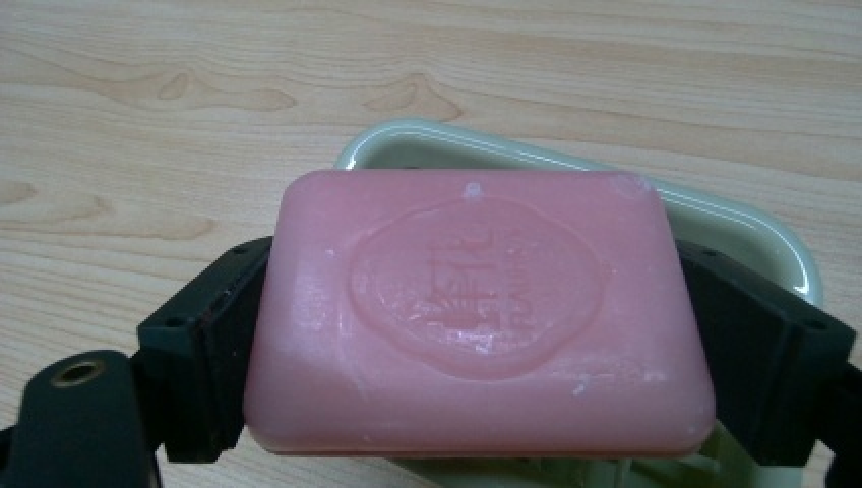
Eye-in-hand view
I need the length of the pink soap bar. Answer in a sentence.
Lengthwise, the pink soap bar comes in at around 3.0 inches.
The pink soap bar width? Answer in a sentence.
The pink soap bar has a width of 2.0 inches.
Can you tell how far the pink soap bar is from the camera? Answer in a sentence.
The camera is separated from the pink soap bar by 2.8 inches.
